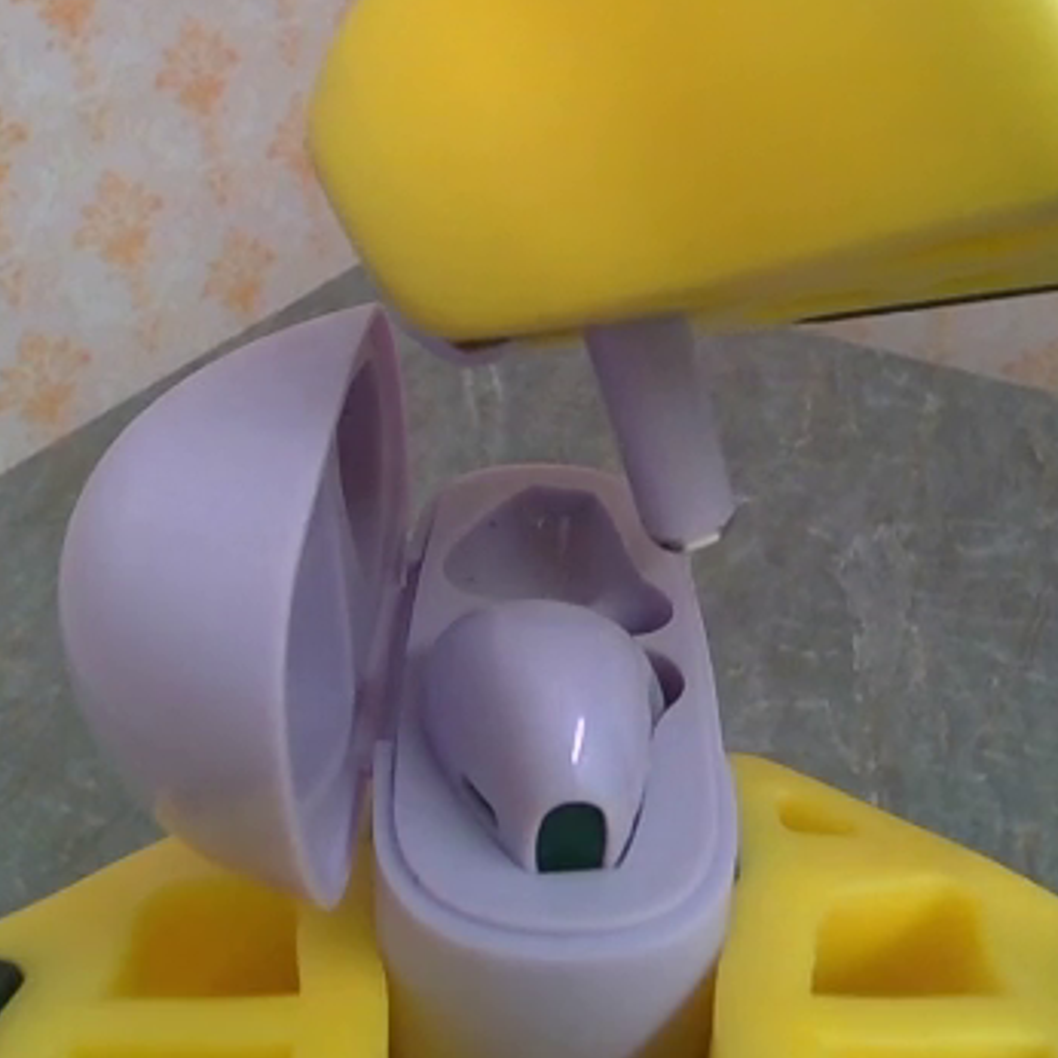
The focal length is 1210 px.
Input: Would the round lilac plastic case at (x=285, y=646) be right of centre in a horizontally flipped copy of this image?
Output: yes
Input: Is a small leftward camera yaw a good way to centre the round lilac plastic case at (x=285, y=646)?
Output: yes
